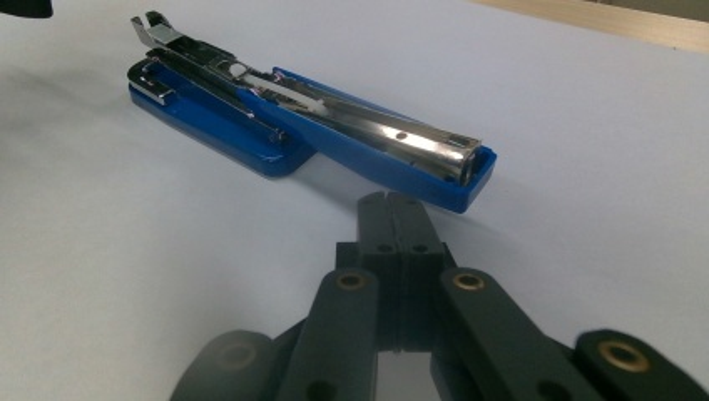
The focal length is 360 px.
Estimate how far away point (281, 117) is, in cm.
15.6
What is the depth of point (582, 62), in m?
0.218
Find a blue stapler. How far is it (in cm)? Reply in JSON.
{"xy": [270, 117], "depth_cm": 16.2}
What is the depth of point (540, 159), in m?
0.170
